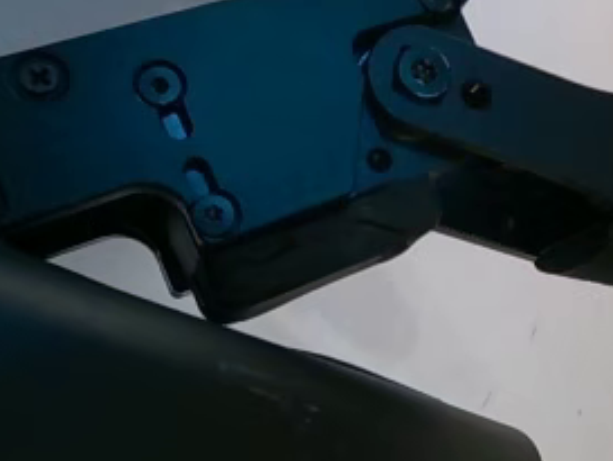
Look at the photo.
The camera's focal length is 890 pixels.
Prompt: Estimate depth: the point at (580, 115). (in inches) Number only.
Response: 3

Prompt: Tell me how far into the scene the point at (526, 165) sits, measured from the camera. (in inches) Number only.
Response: 3

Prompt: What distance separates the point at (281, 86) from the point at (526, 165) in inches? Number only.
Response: 1

